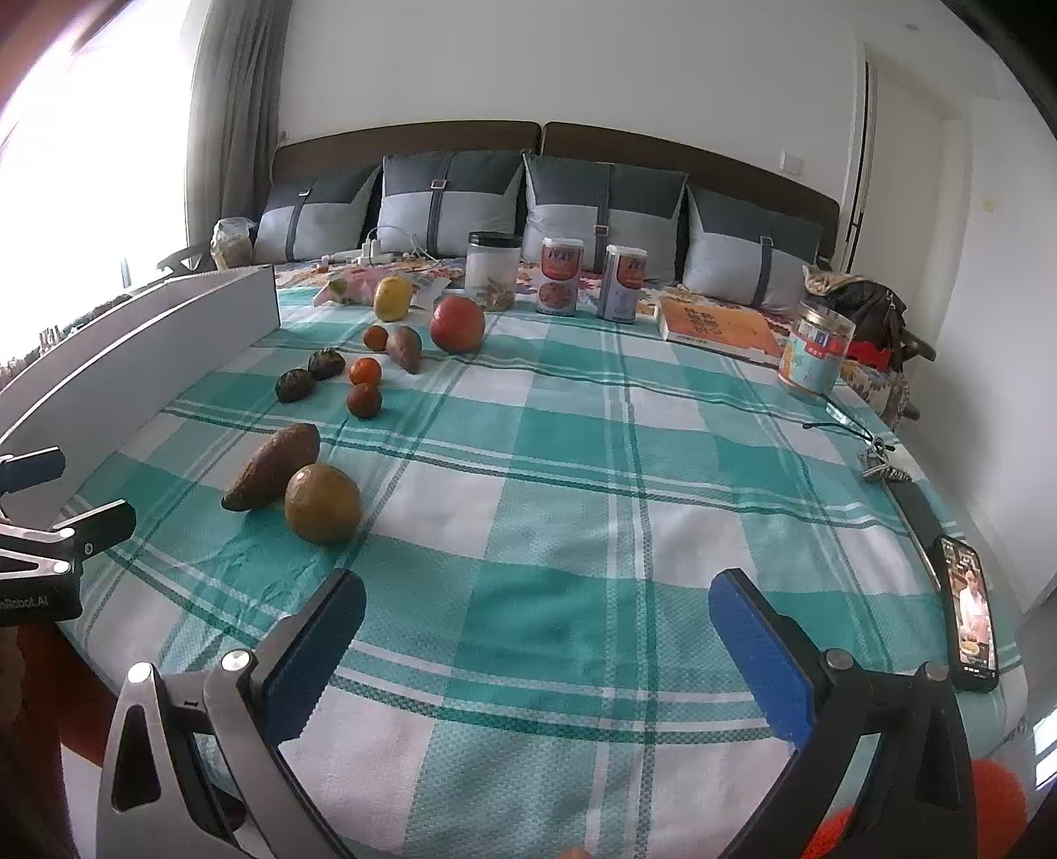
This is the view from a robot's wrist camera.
Input: If they were matching objects, which would take up more pixels in this wrist-camera shot, the book or the brown-green fruit seen at (x=321, y=508)? Format: JSON
Output: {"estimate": "the brown-green fruit"}
Input: If someone behind the camera can't find the book, should I say check to the left or right of the red apple? Format: JSON
Output: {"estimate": "right"}
Input: To put the book at the image centre by turning the camera, should the camera turn right or left? Format: JSON
Output: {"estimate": "right"}
Input: If you set aside whichever of the book and the brown-green fruit seen at (x=321, y=508) is farther from the camera, is the book what remains? Format: JSON
Output: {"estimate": "no"}
